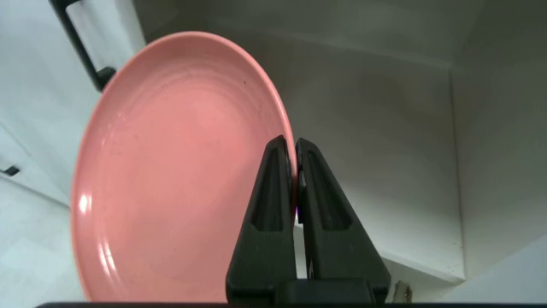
What's the camera depth reading for the plate at <171, 171>?
Answer:
around 16.9 cm
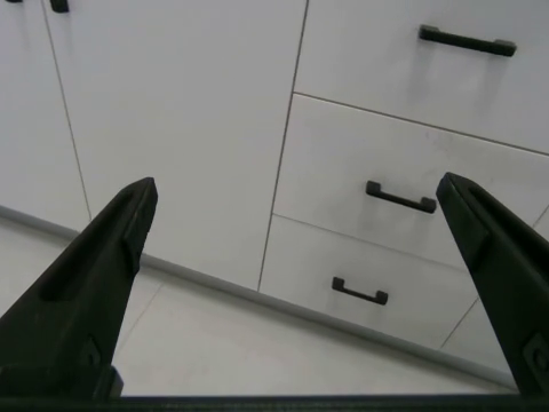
What's the camera depth reading for the drawer fronts at <422, 172>?
Answer:
around 51.9 cm
